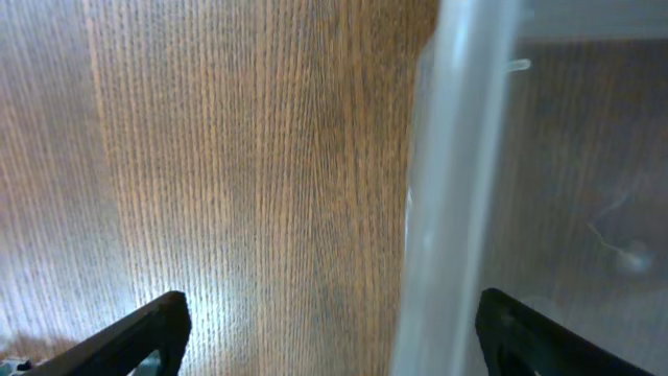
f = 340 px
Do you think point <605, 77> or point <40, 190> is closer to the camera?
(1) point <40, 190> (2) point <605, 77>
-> (2)
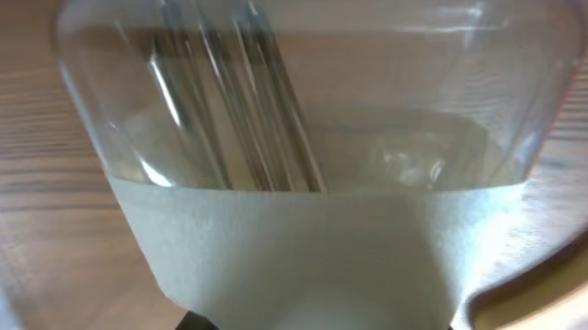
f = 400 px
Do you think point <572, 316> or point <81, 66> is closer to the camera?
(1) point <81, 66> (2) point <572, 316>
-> (1)
